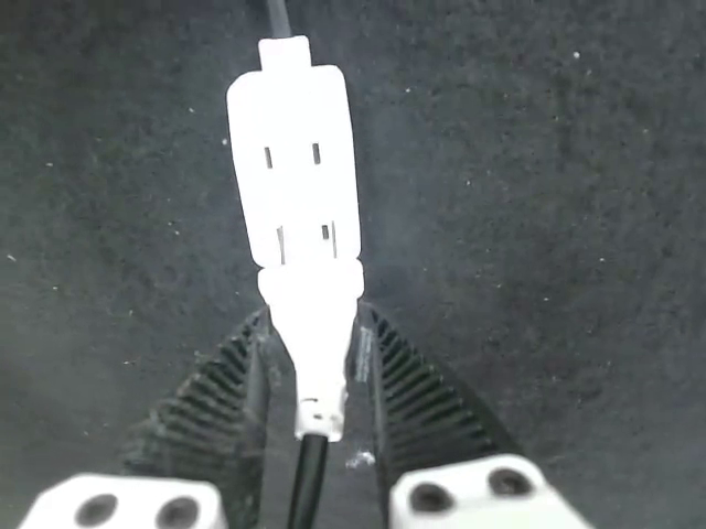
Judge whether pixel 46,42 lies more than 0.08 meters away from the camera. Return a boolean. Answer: True
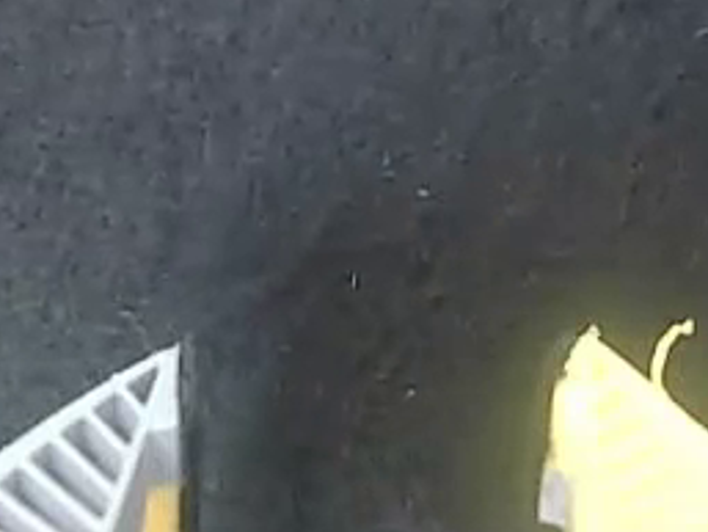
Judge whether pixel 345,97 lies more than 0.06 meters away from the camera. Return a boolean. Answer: True
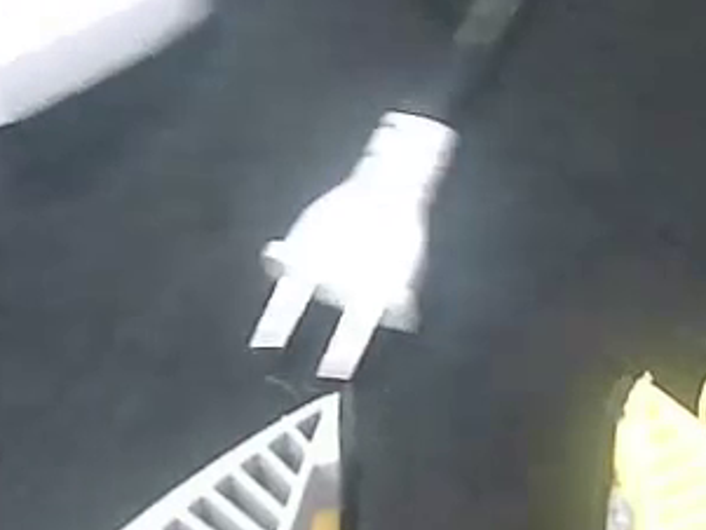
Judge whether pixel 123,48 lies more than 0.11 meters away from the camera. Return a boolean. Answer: True
